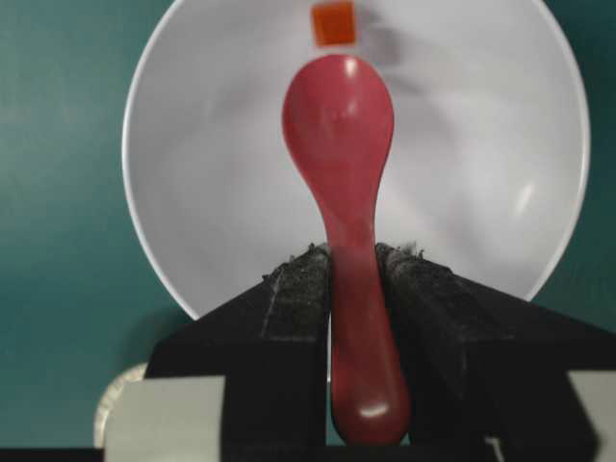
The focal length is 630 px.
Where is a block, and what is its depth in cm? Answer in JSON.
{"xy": [334, 23], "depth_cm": 24.4}
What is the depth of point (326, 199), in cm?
16.3
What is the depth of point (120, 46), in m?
0.296
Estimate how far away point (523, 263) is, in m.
0.213
